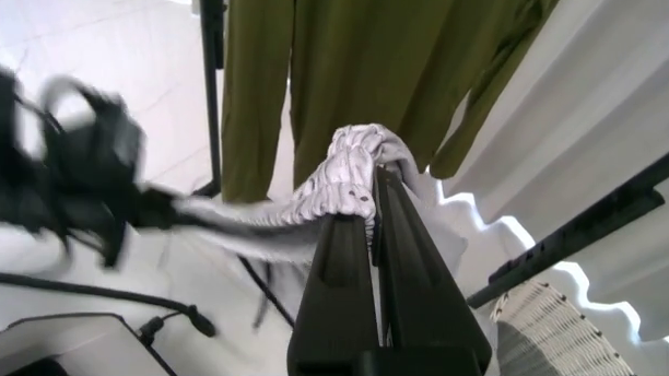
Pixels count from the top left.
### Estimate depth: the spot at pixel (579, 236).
46.1cm

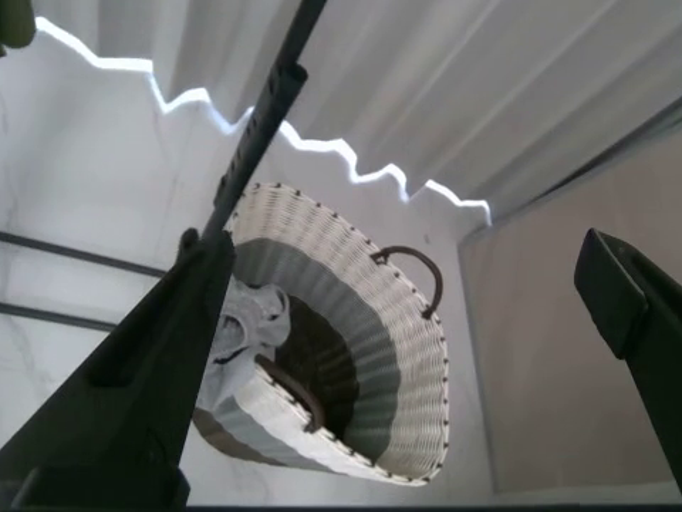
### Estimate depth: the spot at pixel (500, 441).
125.7cm

